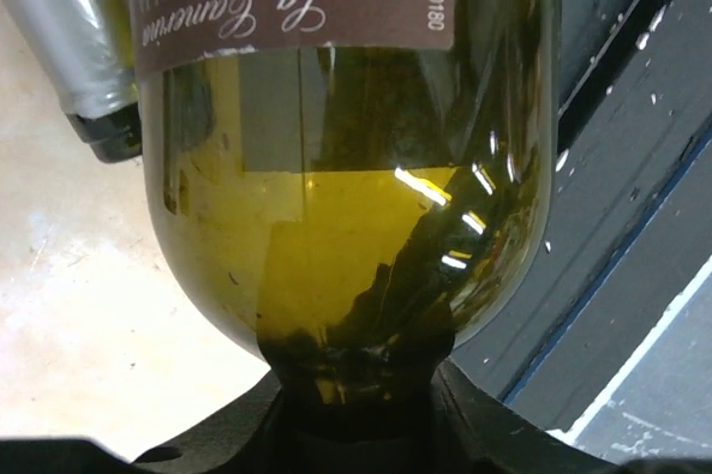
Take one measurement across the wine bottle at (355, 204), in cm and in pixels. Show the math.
Real span ≈ 6.8 cm
Endpoints: (149, 204), (548, 204)
Span in pixels = 548 − 149 = 399 px
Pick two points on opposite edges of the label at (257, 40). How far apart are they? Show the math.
Real span ≈ 4.7 cm
Endpoints: (133, 40), (453, 40)
Span in pixels = 453 − 133 = 320 px
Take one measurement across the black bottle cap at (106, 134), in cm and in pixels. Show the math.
Real span ≈ 1.1 cm
Endpoints: (103, 116), (111, 162)
Span in pixels = √((111 − 103)² + (162 − 116)²) = 47 px
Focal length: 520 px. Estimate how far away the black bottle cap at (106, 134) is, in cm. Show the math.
Distance = focal length × real span ÷ span in pixels = 520 × 1.1 ÷ 47 = 12.2 cm
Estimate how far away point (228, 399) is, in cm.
23.4
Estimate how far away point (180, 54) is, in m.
0.07
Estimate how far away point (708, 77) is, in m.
0.23
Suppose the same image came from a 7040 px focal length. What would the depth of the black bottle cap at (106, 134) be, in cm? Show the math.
Distance = focal length × real span ÷ span in pixels = 7040 × 1.1 ÷ 47 = 164.8 cm
